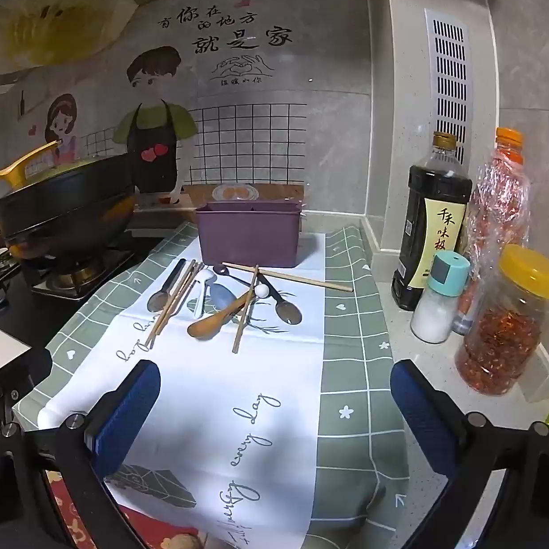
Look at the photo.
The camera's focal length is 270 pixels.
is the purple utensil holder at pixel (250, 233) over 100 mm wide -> Yes.
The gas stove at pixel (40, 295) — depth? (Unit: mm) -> 406 mm.
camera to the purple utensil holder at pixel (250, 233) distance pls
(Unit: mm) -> 471 mm.
